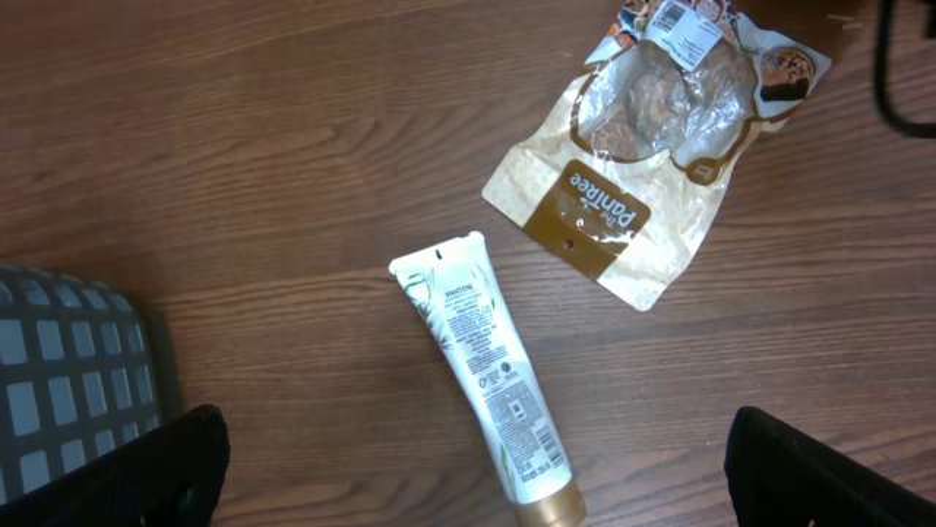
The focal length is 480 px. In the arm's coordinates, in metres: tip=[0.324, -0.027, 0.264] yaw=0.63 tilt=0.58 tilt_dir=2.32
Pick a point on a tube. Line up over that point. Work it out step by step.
Tube: at (446, 278)
Spot straight below the gripper: (496, 354)
Gap right in the picture ≈ -0.036 m
Gap up in the picture ≈ 0.055 m
Picture right, in the arm's axes = (cos(yaw), sin(yaw)) = (cos(0.63), sin(0.63)) = (0.808, 0.589)
Picture up, in the arm's axes = (-sin(yaw), cos(yaw)) = (-0.589, 0.808)
Move = gap right · picture right + gap up · picture up = -0.036 · (0.808, 0.589) + 0.055 · (-0.589, 0.808) = (-0.061, 0.023) m
New position = tip + move = (0.324, -0.027) + (-0.061, 0.023) = (0.263, -0.004) m
Length of the move = √((-0.061)² + 0.023²) = 0.065 m
Lined up before moving (within 0.02 m)? 0.065 ≥ 0.02, so no
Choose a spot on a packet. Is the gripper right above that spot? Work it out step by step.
Packet: at (609, 185)
Spot straight below the gripper: (496, 354)
Gap right in the picture ≈ 0.084 m
Gap up in the picture ≈ 0.125 m
Picture right, in the arm's axes = (cos(yaw), sin(yaw)) = (cos(0.63), sin(0.63)) = (0.808, 0.589)
Picture up, in the arm's axes = (-sin(yaw), cos(yaw)) = (-0.589, 0.808)
Move = gap right · picture right + gap up · picture up = 0.084 · (0.808, 0.589) + 0.125 · (-0.589, 0.808) = (-0.006, 0.150) m
New position = tip + move = (0.324, -0.027) + (-0.006, 0.150) = (0.318, 0.123) m
Length of the move = √((-0.006)² + 0.150²) = 0.150 m
Lined up (within 0.02 m)? 0.150 ≥ 0.02, so no
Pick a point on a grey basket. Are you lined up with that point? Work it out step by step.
Grey basket: at (89, 394)
Spot straight below the gripper: (496, 354)
Gap right in the picture ≈ -0.241 m
Gap up in the picture ≈ -0.022 m
Picture right, in the arm's axes = (cos(yaw), sin(yaw)) = (cos(0.63), sin(0.63)) = (0.808, 0.589)
Picture up, in the arm's axes = (-sin(yaw), cos(yaw)) = (-0.589, 0.808)
Move = gap right · picture right + gap up · picture up = -0.241 · (0.808, 0.589) + (-0.022) · (-0.589, 0.808) = (-0.182, -0.160) m
New position = tip + move = (0.324, -0.027) + (-0.182, -0.160) = (0.142, -0.187) m
Length of the move = √((-0.182)² + (-0.160)²) = 0.242 m
Lined up (within 0.02 m)? 0.242 ≥ 0.02, so no
